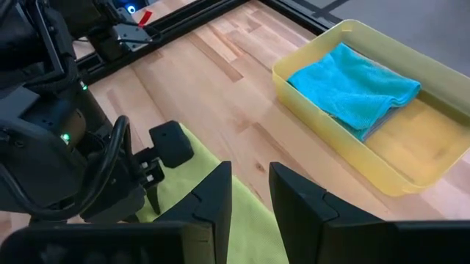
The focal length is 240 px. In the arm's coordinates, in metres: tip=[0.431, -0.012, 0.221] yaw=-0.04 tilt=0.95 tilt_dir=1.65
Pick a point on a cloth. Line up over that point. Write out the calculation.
Cloth: pixel (255, 240)
Going straight down, the gripper lands at: (272, 245)
Error right in the image ~ -0.021 m
Error up in the image ~ 0.005 m
Image right, in the arm's axes = (cos(yaw), sin(yaw)) = (cos(-0.04), sin(-0.04)) = (0.999, -0.040)
Image up, in the arm's axes = (-sin(yaw), cos(yaw)) = (0.040, 0.999)
Move = error right * image right + error up * image up = -0.021 * (0.999, -0.040) + 0.005 * (0.040, 0.999) = (-0.021, 0.006) m
Goal = tip + move = (0.431, -0.012) + (-0.021, 0.006) = (0.410, -0.006) m
Length of the move = sqrt((-0.021)**2 + 0.006**2) = 0.022 m
Already lined up (within 0.02 m)? 0.022 >= 0.02, so no
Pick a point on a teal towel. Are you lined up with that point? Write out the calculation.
Teal towel: pixel (351, 87)
Going straight down, the gripper lands at: (272, 245)
Error right in the image ~ 0.143 m
Error up in the image ~ 0.223 m
Image right, in the arm's axes = (cos(yaw), sin(yaw)) = (cos(-0.04), sin(-0.04)) = (0.999, -0.040)
Image up, in the arm's axes = (-sin(yaw), cos(yaw)) = (0.040, 0.999)
Move = error right * image right + error up * image up = 0.143 * (0.999, -0.040) + 0.223 * (0.040, 0.999) = (0.152, 0.217) m
Goal = tip + move = (0.431, -0.012) + (0.152, 0.217) = (0.583, 0.205) m
Length of the move = sqrt(0.152**2 + 0.217**2) = 0.265 m
Lined up (within 0.02 m)? 0.265 >= 0.02, so no
